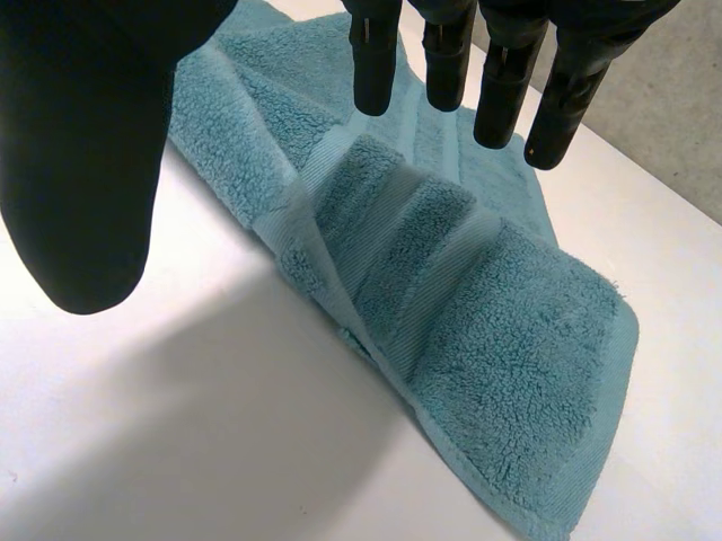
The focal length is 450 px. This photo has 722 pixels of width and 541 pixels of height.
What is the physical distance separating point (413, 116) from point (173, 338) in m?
0.279

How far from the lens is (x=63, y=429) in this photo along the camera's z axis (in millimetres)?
132

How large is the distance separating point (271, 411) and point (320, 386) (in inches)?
0.90

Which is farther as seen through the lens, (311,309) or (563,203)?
(563,203)

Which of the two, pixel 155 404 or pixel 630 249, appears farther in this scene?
pixel 630 249

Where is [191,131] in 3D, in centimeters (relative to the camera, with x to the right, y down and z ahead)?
(-7.8, -6.4, 20.9)

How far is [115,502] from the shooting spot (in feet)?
0.415

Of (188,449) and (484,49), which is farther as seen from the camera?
(484,49)

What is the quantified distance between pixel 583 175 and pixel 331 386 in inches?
17.14

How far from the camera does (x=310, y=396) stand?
17.0 centimetres

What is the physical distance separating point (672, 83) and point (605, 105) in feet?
0.261

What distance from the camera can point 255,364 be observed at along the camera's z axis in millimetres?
169

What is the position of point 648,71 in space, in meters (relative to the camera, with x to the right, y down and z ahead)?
(0.387, -0.260, 0.585)

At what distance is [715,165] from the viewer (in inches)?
22.85

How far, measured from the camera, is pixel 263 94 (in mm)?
232

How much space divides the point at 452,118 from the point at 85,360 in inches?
13.68

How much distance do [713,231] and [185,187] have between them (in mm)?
645

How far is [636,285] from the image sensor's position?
36.1 centimetres

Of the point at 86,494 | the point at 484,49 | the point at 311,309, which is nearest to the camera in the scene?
the point at 86,494

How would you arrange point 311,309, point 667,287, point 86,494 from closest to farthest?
point 86,494
point 311,309
point 667,287

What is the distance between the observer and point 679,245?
0.473 m

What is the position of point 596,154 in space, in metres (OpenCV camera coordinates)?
(0.308, -0.144, 0.568)

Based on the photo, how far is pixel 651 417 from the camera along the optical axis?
0.258 m
